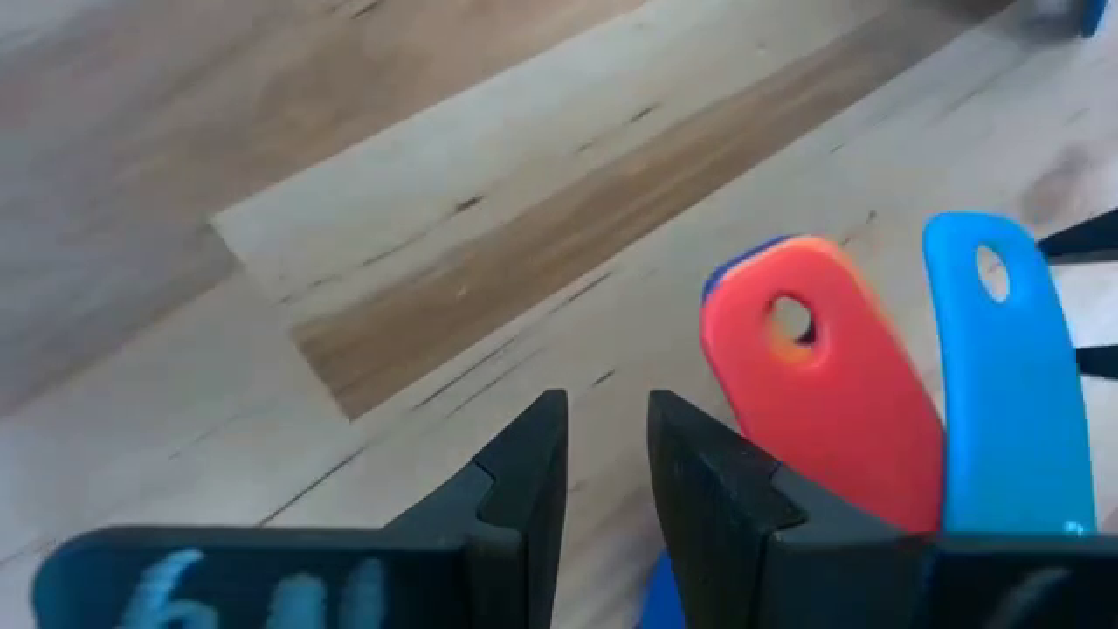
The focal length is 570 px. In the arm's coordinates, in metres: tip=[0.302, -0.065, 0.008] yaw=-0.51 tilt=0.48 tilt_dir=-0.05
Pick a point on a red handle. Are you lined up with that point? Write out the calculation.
Red handle: at (830, 393)
Going straight down, the gripper lands at: (567, 391)
Error right in the picture ~ 0.019 m
Error up in the picture ~ 0.011 m
Picture right, in the arm's axes = (cos(yaw), sin(yaw)) = (cos(-0.51), sin(-0.51)) = (0.873, -0.488)
Picture up, in the arm's axes = (-sin(yaw), cos(yaw)) = (0.488, 0.873)
Move = error right * picture right + error up * picture up = 0.019 * (0.873, -0.488) + 0.011 * (0.488, 0.873) = (0.022, 0.000) m
New position = tip + move = (0.302, -0.065) + (0.022, 0.000) = (0.324, -0.065) m
Length of the move = sqrt(0.022**2 + 0.000**2) = 0.022 m
Lined up (within 0.02 m)? 0.022 >= 0.02, so no
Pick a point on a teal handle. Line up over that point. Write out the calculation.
Teal handle: at (1000, 374)
Going straight down, the gripper lands at: (567, 391)
Error right in the picture ~ 0.050 m
Error up in the picture ~ 0.012 m
Picture right, in the arm's axes = (cos(yaw), sin(yaw)) = (cos(-0.51), sin(-0.51)) = (0.873, -0.488)
Picture up, in the arm's axes = (-sin(yaw), cos(yaw)) = (0.488, 0.873)
Move = error right * picture right + error up * picture up = 0.050 * (0.873, -0.488) + 0.012 * (0.488, 0.873) = (0.050, -0.014) m
New position = tip + move = (0.302, -0.065) + (0.050, -0.014) = (0.352, -0.079) m
Length of the move = sqrt(0.050**2 + (-0.014)**2) = 0.052 m
Already lined up (within 0.02 m)? 0.052 >= 0.02, so no
